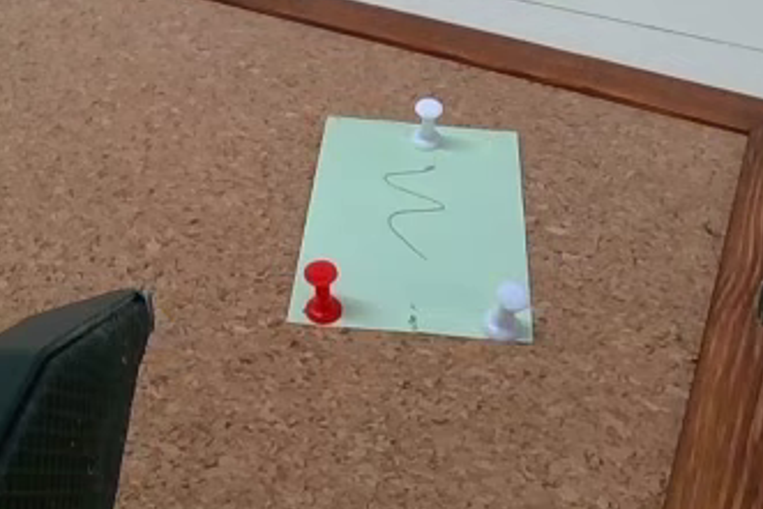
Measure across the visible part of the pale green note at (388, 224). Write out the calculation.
Physical span ≈ 5.0 cm
Edge pixels: (306, 217), (524, 238)
Span in the image = √((524 − 306)² + (238 − 217)²) = 219 px
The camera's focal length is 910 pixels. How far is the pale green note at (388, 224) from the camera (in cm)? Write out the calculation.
Distance = focal length × physical span / span in the image = 910 × 5.0 / 219 = 20.8 cm
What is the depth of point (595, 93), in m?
0.26
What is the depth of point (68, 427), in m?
0.08
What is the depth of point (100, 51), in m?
0.27
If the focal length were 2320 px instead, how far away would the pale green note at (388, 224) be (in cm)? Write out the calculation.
Distance = focal length × physical span / span in the image = 2320 × 5.0 / 219 = 53.0 cm
